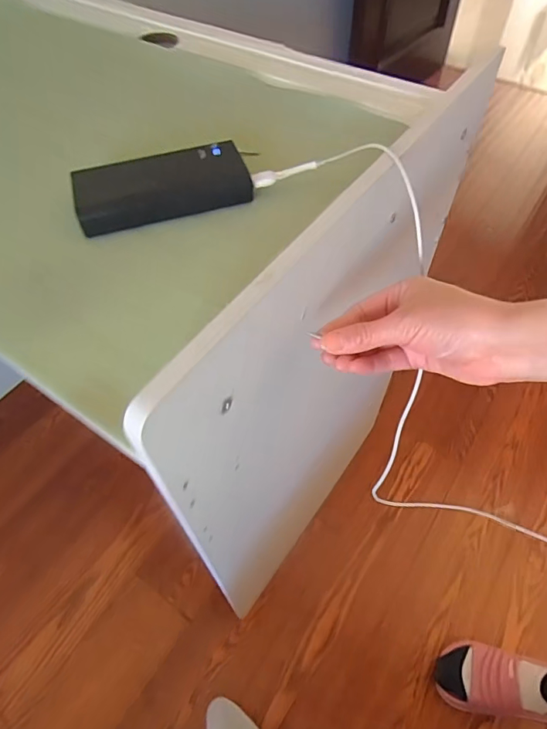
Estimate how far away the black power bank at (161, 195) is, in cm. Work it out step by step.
Endpoints: (74, 206), (249, 170)
Real size ≈ 15.0 cm
Apparent size = √((249 − 74)² + (206 − 170)²) = 179 px
Focal length ≈ 460 px
Depth = focal length × real size / apparent size = 460 × 15.0 / 179 = 38.5 cm
